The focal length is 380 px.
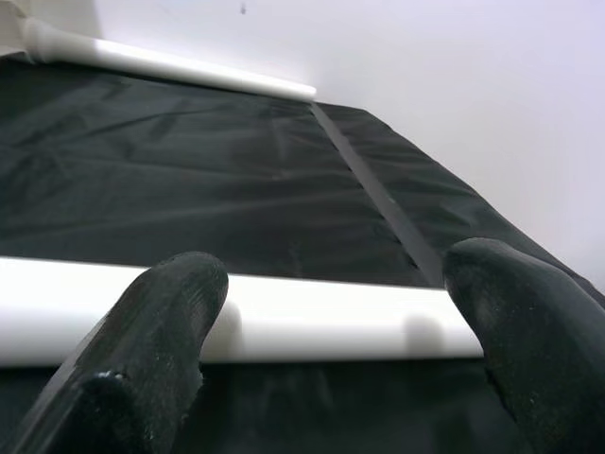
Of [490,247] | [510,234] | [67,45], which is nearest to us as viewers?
[490,247]

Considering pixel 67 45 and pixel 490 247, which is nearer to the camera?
pixel 490 247

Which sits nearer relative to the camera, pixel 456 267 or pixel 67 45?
pixel 456 267

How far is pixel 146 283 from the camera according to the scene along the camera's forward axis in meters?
0.073

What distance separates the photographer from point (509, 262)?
0.078 m

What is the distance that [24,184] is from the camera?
0.670 feet

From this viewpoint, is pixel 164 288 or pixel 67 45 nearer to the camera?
pixel 164 288

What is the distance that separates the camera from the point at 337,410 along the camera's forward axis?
12.8 centimetres

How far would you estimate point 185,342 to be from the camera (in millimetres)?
72

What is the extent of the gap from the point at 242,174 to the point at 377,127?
284 millimetres

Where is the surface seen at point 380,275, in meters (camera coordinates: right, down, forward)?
(0.041, 0.029, 0.198)

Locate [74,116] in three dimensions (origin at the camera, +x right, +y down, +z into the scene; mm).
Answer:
(-186, -84, 315)

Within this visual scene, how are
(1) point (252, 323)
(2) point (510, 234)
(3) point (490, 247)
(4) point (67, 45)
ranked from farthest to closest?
(4) point (67, 45), (2) point (510, 234), (1) point (252, 323), (3) point (490, 247)

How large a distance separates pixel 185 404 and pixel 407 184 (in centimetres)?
28.9

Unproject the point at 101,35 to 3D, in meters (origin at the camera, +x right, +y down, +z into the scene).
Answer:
(-0.260, -0.240, 0.502)

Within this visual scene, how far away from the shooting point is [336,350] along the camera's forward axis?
0.137m

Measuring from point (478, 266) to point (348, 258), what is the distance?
0.396 feet

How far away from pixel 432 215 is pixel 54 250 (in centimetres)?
23.5

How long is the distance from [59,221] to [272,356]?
0.124 metres

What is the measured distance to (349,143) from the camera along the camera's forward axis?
41.2 cm

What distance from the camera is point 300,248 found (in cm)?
20.5

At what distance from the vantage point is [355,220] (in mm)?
249

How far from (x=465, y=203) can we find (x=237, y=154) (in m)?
0.189
